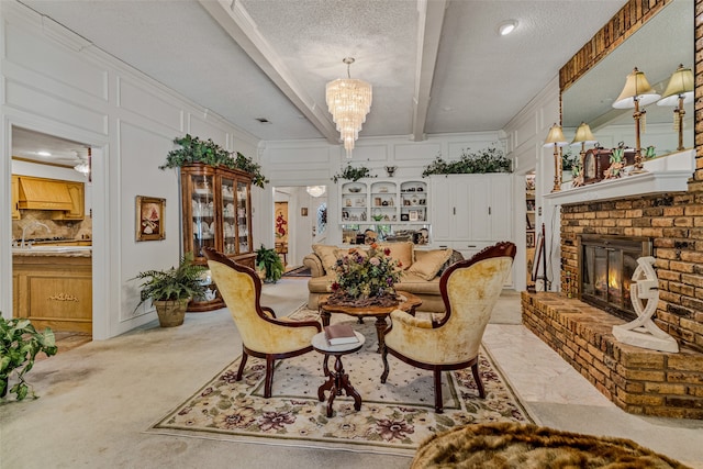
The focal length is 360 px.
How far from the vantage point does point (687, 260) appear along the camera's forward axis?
2326 mm

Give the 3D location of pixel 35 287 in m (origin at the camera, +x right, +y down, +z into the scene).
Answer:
(-3.54, 0.59, 4.05)

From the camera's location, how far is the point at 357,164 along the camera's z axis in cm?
731

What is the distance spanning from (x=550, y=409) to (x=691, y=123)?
203 centimetres

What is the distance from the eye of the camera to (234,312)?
254cm

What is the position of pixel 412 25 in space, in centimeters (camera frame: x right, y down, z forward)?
(53, -182, 315)

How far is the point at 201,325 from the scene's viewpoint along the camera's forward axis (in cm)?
424

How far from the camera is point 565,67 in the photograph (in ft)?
13.0

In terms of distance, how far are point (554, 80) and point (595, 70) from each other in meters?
1.06

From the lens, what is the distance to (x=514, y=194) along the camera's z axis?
6312mm

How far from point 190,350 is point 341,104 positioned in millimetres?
2878

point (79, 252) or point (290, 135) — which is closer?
point (79, 252)

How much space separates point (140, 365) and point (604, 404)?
3.51 meters

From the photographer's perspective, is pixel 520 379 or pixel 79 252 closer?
pixel 520 379

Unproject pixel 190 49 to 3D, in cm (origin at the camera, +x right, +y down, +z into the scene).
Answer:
(-158, -181, 355)

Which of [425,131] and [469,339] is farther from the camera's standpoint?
[425,131]

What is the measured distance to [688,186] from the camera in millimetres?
2273

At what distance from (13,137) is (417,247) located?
6.35 metres

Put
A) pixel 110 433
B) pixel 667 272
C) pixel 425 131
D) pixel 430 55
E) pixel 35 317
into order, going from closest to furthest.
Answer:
pixel 110 433 < pixel 667 272 < pixel 430 55 < pixel 35 317 < pixel 425 131

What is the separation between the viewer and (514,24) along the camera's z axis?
313 centimetres

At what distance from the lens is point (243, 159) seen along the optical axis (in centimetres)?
594

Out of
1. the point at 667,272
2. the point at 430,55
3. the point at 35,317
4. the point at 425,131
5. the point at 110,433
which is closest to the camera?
the point at 110,433

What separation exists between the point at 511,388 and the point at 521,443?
1.68 m
